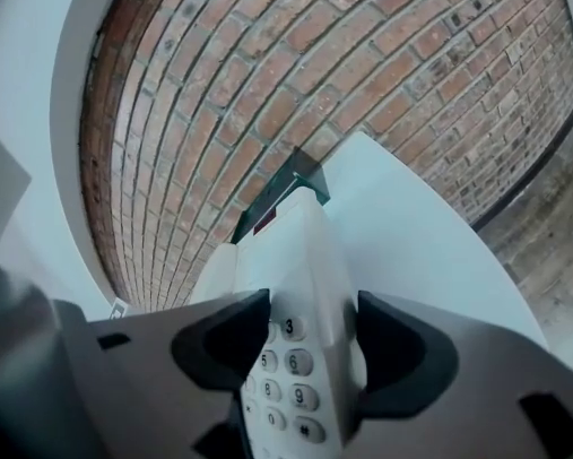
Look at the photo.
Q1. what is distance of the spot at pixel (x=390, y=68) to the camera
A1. 7.8 inches

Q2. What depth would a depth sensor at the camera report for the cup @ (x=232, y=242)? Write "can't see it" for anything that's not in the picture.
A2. can't see it

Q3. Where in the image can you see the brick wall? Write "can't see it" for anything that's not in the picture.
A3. (x=284, y=55)

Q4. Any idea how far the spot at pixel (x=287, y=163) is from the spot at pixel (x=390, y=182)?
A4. 8.3 inches

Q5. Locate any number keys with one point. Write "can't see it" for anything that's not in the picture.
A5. (x=301, y=362)

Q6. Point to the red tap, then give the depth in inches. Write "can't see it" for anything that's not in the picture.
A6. can't see it

